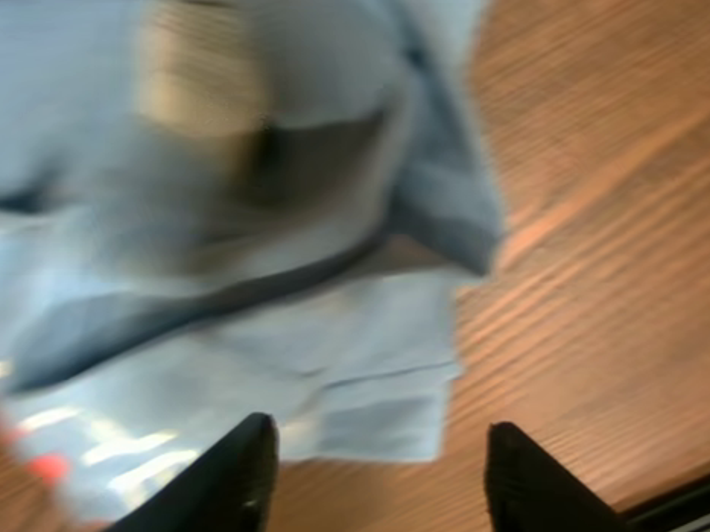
camera to the point at (174, 316) distance pls
Answer in a sentence. Answer: The photo places the point at (174, 316) at a depth of 0.197 metres.
In this picture, how far from the camera is the point at (558, 35)? Answer in a sentence. Answer: In this image, the depth of the point at (558, 35) is roughly 0.155 metres.
Estimate how far from the lens the point at (593, 205) is. Answer in a sentence. Answer: The camera sees the point at (593, 205) at a depth of 0.183 metres.
How far is the point at (389, 140) located from the point at (174, 316)? Answer in a sentence. Answer: A straight line from the point at (389, 140) to the point at (174, 316) would be 0.108 metres long.
Between the point at (502, 470) and the point at (389, 140), which is further from where the shot was taken? Answer in a sentence. Answer: Between the point at (389, 140) and the point at (502, 470), the greater distance from the camera belongs to the point at (389, 140).
The point at (105, 341) — depth? Answer in a sentence. Answer: The point at (105, 341) has a depth from the camera of 0.202 metres.
